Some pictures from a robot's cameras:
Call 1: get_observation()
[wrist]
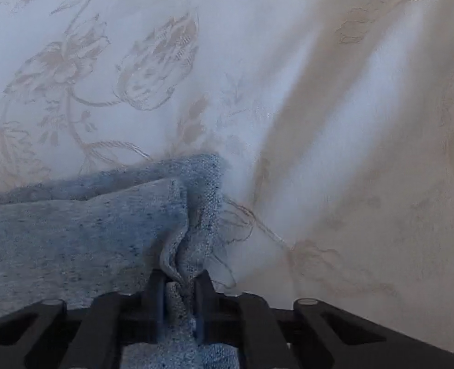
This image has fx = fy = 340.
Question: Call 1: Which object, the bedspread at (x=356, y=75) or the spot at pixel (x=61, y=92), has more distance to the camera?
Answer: spot at pixel (x=61, y=92)

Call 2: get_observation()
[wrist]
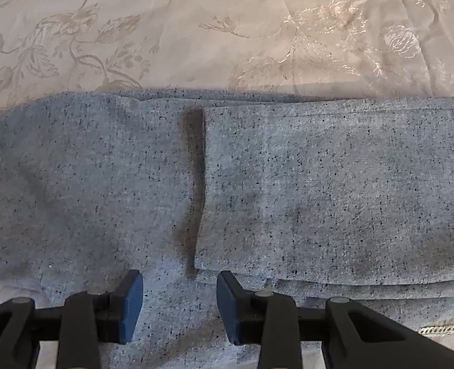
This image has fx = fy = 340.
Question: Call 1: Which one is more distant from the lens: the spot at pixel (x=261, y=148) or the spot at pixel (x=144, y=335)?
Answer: spot at pixel (x=261, y=148)

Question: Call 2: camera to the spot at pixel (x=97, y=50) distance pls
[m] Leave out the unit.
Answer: 0.369

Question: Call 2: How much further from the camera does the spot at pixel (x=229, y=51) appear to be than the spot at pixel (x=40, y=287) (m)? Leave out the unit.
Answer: 0.103

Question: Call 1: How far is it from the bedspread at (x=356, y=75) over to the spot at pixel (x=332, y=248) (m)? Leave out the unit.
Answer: 0.079

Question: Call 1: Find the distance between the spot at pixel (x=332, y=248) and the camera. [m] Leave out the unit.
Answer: 0.132

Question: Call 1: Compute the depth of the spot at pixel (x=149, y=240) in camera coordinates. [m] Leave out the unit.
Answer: 0.140

